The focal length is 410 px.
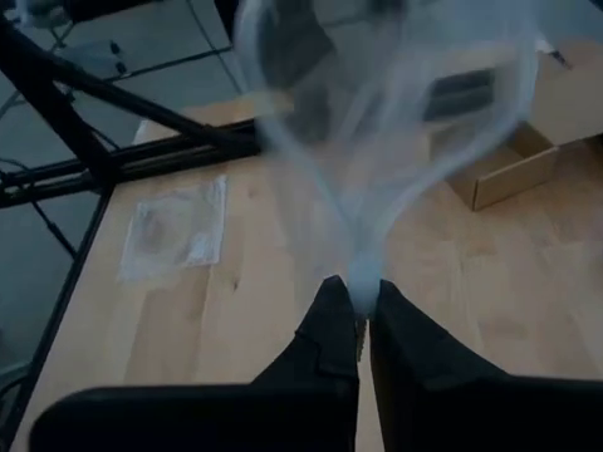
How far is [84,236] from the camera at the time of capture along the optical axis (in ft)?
2.082

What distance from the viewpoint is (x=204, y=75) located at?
7.991ft

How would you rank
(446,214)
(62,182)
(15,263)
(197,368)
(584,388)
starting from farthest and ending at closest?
(15,263) → (62,182) → (446,214) → (197,368) → (584,388)

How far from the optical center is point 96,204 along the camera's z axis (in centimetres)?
69.7

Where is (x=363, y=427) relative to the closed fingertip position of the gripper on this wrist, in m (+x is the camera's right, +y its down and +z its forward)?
(0.042, 0.164, 0.256)

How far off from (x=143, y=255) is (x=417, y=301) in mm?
375

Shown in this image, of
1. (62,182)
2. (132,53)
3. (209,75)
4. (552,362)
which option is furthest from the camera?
(132,53)

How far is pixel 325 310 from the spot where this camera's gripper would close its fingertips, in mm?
29

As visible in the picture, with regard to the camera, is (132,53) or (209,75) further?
(132,53)

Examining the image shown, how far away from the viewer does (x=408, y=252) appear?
18.43 inches

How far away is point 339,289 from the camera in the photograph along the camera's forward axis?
0.093 meters

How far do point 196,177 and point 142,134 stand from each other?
0.183 m

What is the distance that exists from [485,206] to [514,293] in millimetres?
117

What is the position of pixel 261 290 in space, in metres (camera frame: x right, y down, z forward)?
(-0.047, 0.077, 0.488)

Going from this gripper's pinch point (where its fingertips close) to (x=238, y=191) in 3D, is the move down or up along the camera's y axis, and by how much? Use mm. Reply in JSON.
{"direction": "up", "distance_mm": 70}

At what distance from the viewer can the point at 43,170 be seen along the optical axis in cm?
75.1

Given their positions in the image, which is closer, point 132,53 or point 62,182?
point 62,182

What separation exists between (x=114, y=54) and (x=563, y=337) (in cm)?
313.2

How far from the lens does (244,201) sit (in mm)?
594

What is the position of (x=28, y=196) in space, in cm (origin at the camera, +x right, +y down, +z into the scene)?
(-48.3, -5.2, 73.4)

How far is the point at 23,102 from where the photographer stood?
8.990ft

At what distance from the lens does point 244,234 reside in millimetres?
553

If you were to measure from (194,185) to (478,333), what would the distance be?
45.7cm

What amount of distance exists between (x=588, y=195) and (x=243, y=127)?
49.6 centimetres

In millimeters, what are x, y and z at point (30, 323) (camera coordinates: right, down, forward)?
(-964, 347, 1475)

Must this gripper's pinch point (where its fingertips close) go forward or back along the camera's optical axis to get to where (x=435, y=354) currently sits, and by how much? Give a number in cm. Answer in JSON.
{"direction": "back", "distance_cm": 4.6}

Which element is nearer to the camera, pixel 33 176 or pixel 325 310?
pixel 325 310
